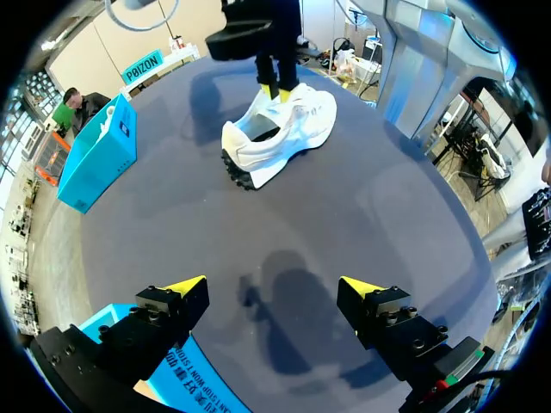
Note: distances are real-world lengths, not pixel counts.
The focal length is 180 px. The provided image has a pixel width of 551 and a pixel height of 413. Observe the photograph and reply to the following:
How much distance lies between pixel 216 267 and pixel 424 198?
429 millimetres

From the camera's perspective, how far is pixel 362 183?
313 millimetres

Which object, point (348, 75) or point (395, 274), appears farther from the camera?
point (348, 75)

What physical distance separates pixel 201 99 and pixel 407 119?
0.805 metres

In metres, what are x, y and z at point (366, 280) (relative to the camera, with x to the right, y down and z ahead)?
(0.148, 0.112, 0.249)

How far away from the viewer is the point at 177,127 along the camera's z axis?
1.412ft

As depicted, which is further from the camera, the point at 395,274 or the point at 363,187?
the point at 363,187

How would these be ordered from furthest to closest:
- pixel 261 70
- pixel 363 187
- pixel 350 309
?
pixel 363 187 → pixel 261 70 → pixel 350 309

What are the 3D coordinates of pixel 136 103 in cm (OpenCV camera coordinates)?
(-67.6, -52.8, 58.3)

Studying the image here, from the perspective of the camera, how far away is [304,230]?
0.291 m

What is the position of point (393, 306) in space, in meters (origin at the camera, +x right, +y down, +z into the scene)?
(0.055, 0.044, 0.062)

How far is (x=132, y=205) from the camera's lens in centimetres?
34.6

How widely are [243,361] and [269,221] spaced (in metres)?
0.244

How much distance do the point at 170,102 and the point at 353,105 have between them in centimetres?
62.2

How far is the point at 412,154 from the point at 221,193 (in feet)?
1.466

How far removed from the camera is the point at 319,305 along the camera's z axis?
0.797 feet

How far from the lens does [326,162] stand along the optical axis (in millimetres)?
337

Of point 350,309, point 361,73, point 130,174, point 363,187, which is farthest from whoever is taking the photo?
point 361,73

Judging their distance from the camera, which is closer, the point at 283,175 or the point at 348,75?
the point at 283,175

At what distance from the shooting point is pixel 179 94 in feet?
1.716

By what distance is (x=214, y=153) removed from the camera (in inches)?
14.60

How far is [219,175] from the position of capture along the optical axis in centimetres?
34.7

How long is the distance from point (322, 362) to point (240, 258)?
0.222m
